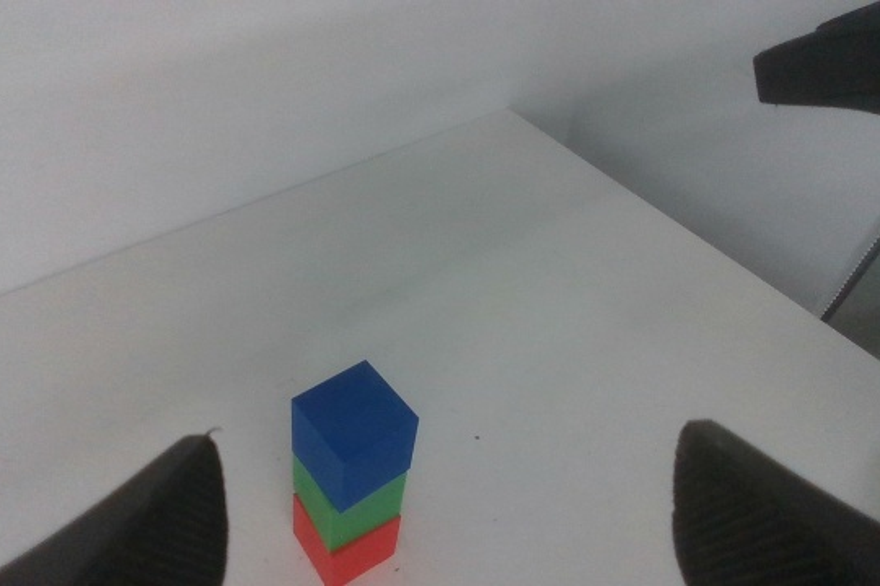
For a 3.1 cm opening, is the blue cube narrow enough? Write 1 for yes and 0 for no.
0
